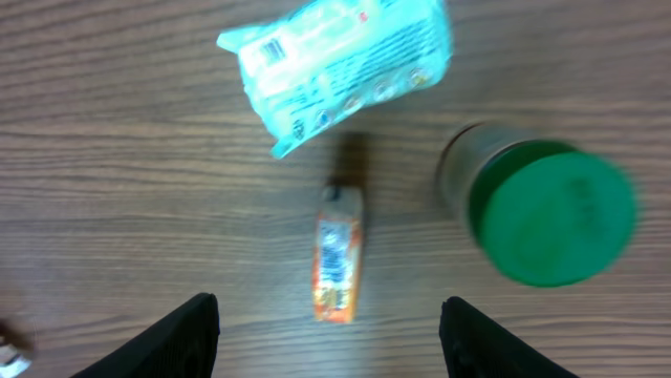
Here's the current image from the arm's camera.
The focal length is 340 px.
**Which side of the small orange packet at (339, 240), right or left in the camera view, faces away from the green-lidded jar?**
Left.

**If you sort the small orange packet at (339, 240) and the green-lidded jar by negative x ascending, which is at index 0, the small orange packet at (339, 240) or the green-lidded jar?**
The green-lidded jar.

